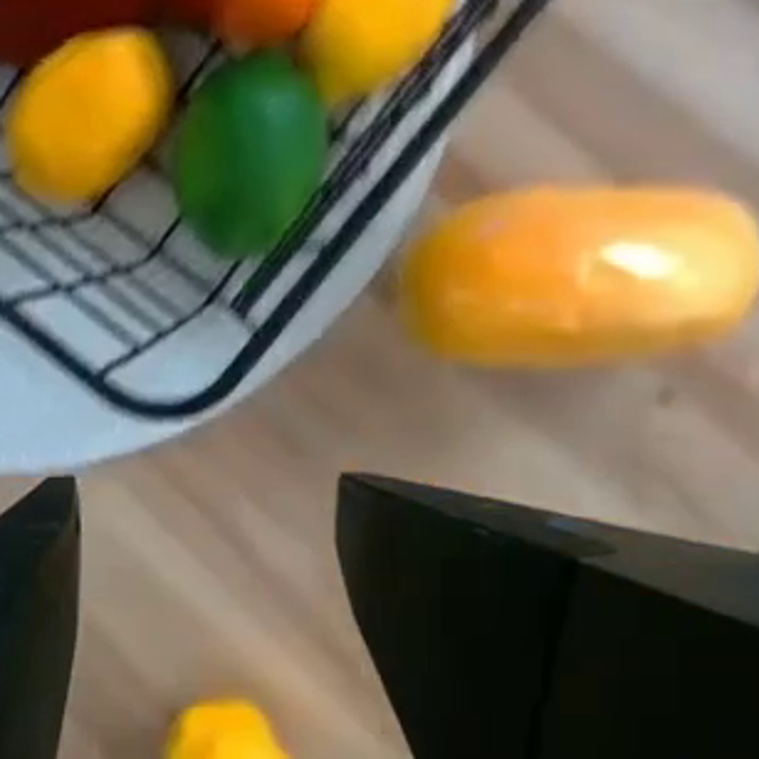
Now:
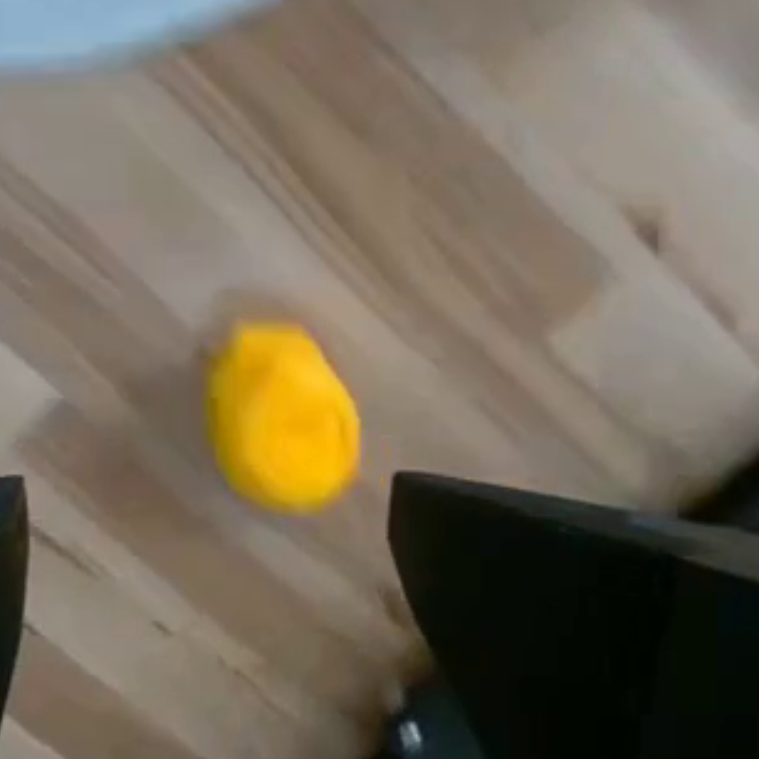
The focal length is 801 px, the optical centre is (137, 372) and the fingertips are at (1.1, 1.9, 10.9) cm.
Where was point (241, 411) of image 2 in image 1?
out of view
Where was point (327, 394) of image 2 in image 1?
out of view
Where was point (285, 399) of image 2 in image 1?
out of view
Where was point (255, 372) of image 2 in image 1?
[199, 755]
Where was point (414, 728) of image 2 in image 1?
out of view
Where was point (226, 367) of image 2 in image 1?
[177, 743]
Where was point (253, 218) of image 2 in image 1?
[211, 603]
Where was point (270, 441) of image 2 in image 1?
out of view
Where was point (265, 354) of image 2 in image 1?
[208, 738]
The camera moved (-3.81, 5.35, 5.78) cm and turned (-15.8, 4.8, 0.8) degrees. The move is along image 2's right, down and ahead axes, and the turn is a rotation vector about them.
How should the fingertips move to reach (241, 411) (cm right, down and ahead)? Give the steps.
Match in image 1: out of view, so can't triangulate
Depth by eye ≈ 25.5 cm
Right of the camera = (x - centre x) · depth / focal length = (241 - 137) · 25.5 / 801 = 3.3 cm
Down from the camera = (y - centre y) · depth / focal length = (411 - 372) · 25.5 / 801 = 1.2 cm
From the fingertips = (right, down, depth) - fingertips = (3.3, 1.2, 25.5) - (1.1, 1.9, 10.9) = (2.2, -0.7, 14.6) cm
If I closed now, would that point be between the fingertips? no
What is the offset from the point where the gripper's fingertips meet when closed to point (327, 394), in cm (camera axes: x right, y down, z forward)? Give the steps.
Match in image 1: out of view, so can't triangulate
Depth by eye ≈ 25.5 cm
Right of the camera = (x - centre x) · depth / focal length = (327 - 137) · 25.5 / 801 = 6.0 cm
Down from the camera = (y - centre y) · depth / focal length = (394 - 372) · 25.5 / 801 = 0.7 cm
From the fingertips = (right, down, depth) - fingertips = (6.0, 0.7, 25.5) - (1.1, 1.9, 10.9) = (4.9, -1.2, 14.6) cm
If I closed now, would that point be between the fingertips? no
